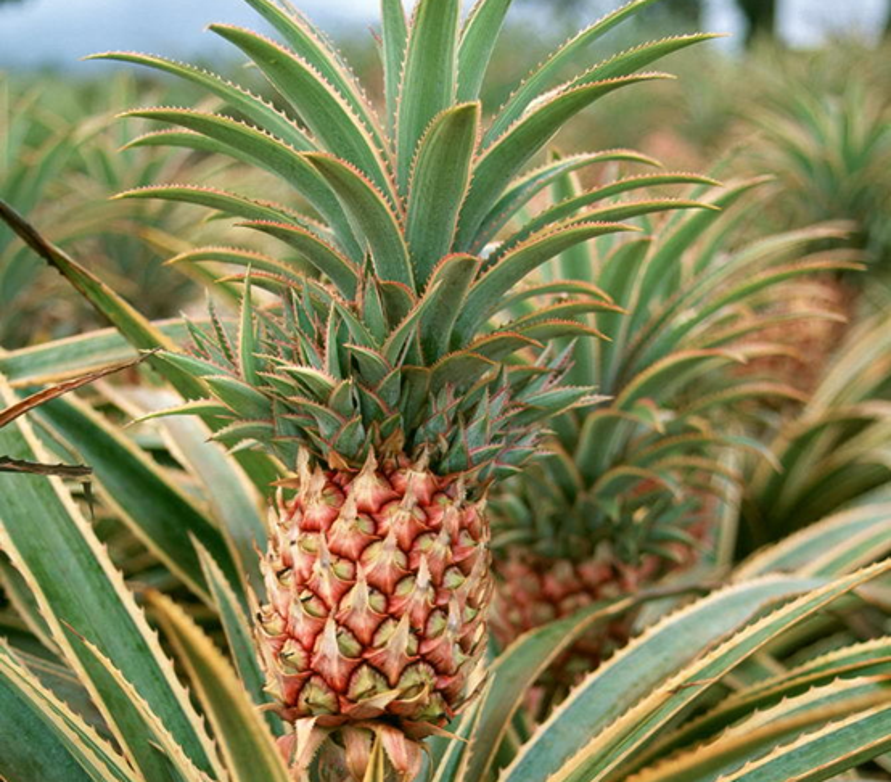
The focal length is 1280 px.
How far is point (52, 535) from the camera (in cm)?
62.6
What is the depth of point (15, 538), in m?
0.62
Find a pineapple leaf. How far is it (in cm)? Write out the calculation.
Pixel: (259, 156)
Opposite edges: (131, 111), (348, 224)
Apparent size = sqrt((348 - 131)^2 + (224 - 111)^2) = 245 px
Physical size ≈ 10.9 cm
Depth = focal length * physical size / apparent size = 1280 * 10.9 / 245 = 56.9 cm
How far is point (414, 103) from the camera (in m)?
0.56
